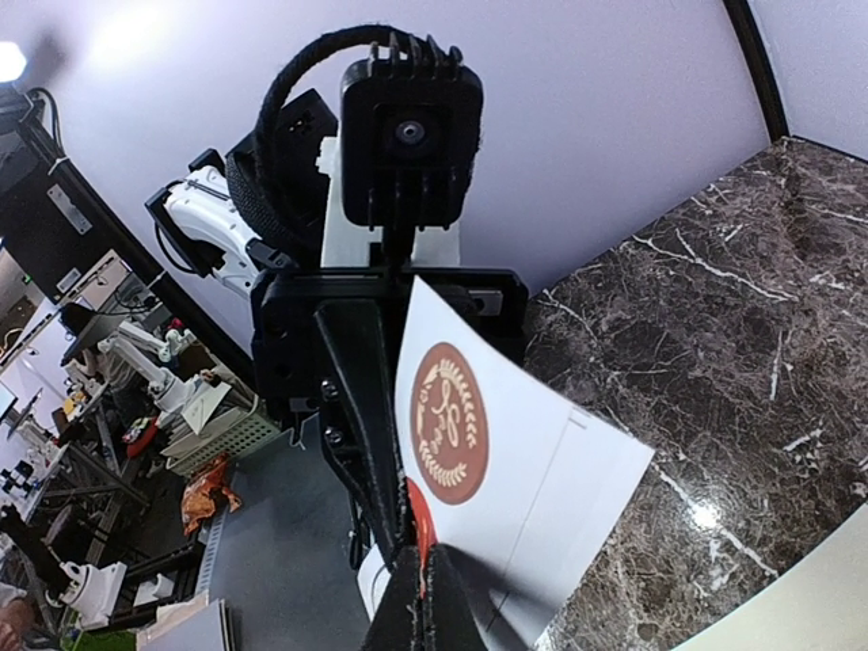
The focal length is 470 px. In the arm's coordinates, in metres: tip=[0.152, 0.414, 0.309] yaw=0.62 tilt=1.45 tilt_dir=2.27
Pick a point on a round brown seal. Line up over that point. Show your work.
Round brown seal: at (448, 414)
Spot straight below the gripper: below the picture
Gap right in the picture ≈ 0.019 m
Gap up in the picture ≈ 0.020 m
Picture right, in the arm's axes = (cos(yaw), sin(yaw)) = (cos(0.62), sin(0.62)) = (0.814, 0.581)
Picture up, in the arm's axes = (-sin(yaw), cos(yaw)) = (-0.581, 0.814)
Move = gap right × picture right + gap up × picture up = 0.019 × (0.814, 0.581) + 0.020 × (-0.581, 0.814) = (0.004, 0.027) m
Target = tip + move = (0.152, 0.414) + (0.004, 0.027) = (0.156, 0.441) m
Length of the move = √(0.004² + 0.027²) = 0.027 m
Already lined up (within 0.02 m)? 0.027 ≥ 0.02, so no
